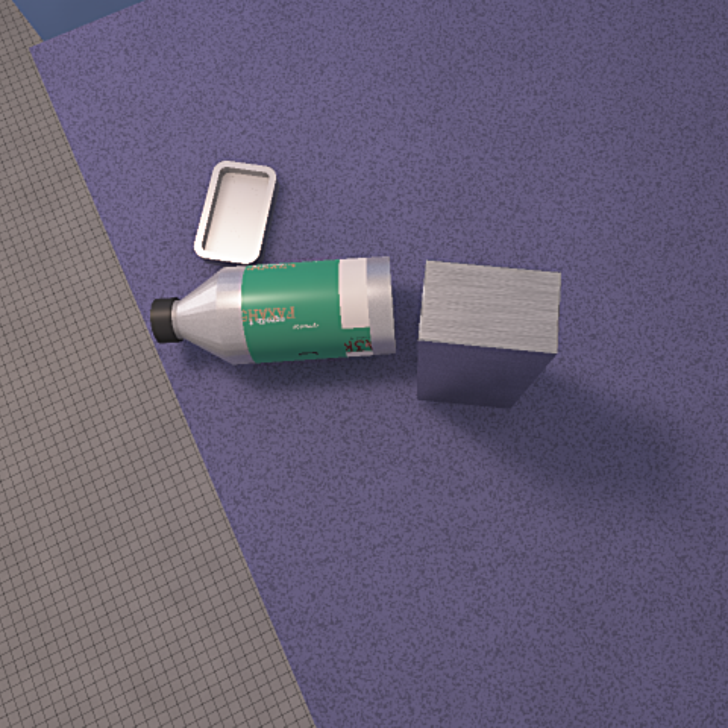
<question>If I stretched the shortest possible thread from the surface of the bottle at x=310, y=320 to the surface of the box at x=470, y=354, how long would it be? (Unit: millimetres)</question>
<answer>about 16 mm</answer>
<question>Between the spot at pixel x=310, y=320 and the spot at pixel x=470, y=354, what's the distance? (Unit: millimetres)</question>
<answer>about 127 mm</answer>
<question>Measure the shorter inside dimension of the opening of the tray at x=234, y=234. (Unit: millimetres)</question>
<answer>about 38 mm</answer>
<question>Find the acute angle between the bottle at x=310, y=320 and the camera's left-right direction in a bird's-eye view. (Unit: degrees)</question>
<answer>about 3 deg</answer>
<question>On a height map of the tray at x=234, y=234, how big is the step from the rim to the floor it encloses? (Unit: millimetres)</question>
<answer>about 8 mm</answer>
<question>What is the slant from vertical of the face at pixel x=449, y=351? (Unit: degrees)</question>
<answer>about 0 deg</answer>
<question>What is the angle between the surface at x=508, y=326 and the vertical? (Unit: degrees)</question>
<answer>about 90 deg</answer>
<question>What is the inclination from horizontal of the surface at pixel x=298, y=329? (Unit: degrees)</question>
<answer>about 40 deg</answer>
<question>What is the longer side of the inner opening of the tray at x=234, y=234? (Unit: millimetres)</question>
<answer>about 68 mm</answer>
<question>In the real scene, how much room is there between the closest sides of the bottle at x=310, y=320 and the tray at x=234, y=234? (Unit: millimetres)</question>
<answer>about 17 mm</answer>
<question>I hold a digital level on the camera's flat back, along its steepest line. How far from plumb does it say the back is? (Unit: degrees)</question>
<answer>about 76 deg</answer>
